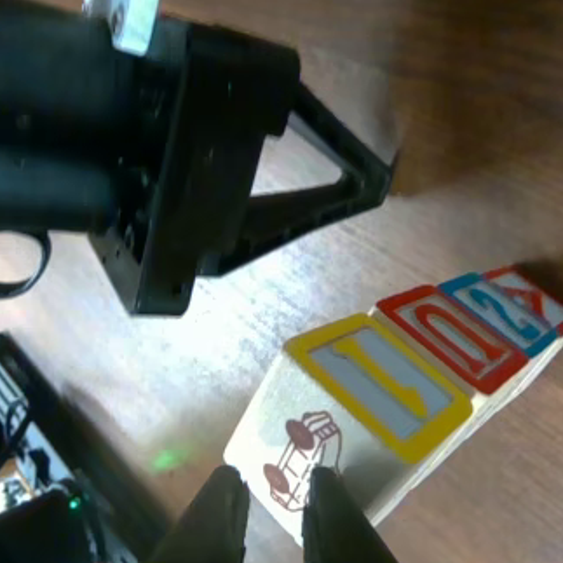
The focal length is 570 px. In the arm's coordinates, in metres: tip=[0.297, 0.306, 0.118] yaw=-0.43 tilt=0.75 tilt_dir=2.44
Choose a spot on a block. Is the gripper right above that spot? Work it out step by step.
Block: at (518, 325)
Going straight down, the gripper lands at: (331, 456)
Error right in the image ≈ 0.007 m
Error up in the image ≈ 0.010 m
Image right, in the arm's axes = (cos(yaw), sin(yaw)) = (cos(-0.43), sin(-0.43)) = (0.909, -0.417)
Image up, in the arm's axes = (-sin(yaw), cos(yaw)) = (0.417, 0.909)
Move = error right × image right + error up × image up = 0.007 × (0.909, -0.417) + 0.010 × (0.417, 0.909) = (0.011, 0.006) m
New position = tip + move = (0.297, 0.306) + (0.011, 0.006) = (0.308, 0.312) m
Length of the move = √(0.011² + 0.006²) = 0.013 m
Lined up (within 0.02 m)? 0.013 < 0.02, so yes
